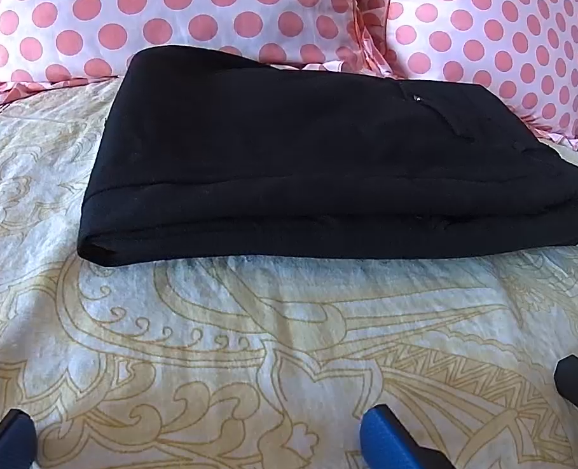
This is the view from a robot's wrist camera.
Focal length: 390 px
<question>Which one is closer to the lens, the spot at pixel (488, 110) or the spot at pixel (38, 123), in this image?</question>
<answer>the spot at pixel (38, 123)</answer>
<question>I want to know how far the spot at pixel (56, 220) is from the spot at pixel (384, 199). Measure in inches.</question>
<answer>around 6.0 in</answer>
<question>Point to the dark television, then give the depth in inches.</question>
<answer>I don't see a dark television.</answer>
